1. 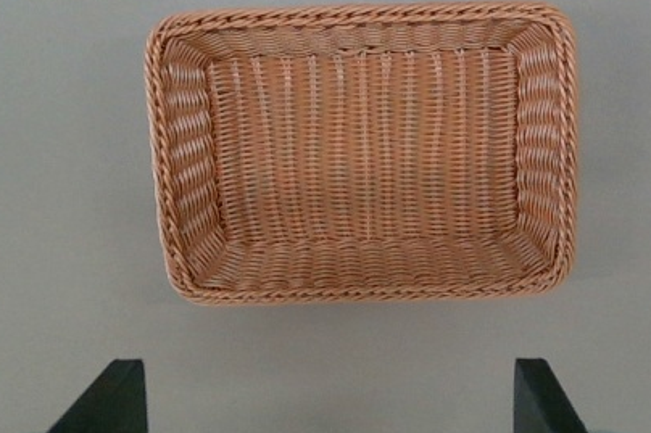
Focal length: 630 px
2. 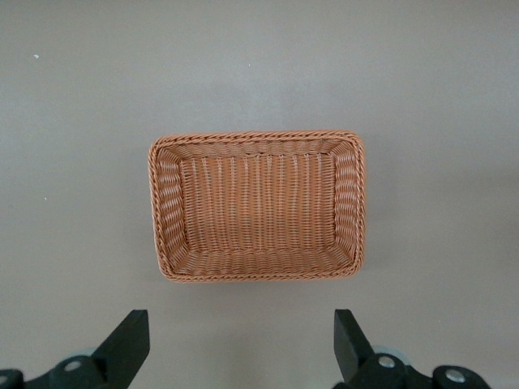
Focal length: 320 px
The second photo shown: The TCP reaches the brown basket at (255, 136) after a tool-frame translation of 0.0 inches right, 5.1 inches up and 13.3 inches forward.
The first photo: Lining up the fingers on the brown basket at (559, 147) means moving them 6.5 inches right and 0.9 inches up.
